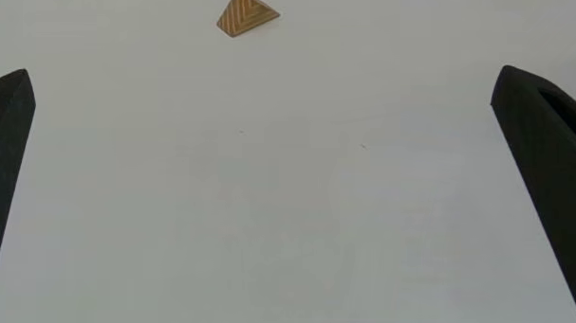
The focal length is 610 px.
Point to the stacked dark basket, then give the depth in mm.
I can't tell, because I don't see any stacked dark basket.
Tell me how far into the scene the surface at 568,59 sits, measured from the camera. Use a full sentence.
The z-distance from the camera to the surface at 568,59 is 445 millimeters.
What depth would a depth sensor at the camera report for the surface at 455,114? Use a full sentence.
The surface at 455,114 has a depth from the camera of 412 millimeters.
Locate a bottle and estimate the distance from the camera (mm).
I don't see any bottle in this image.
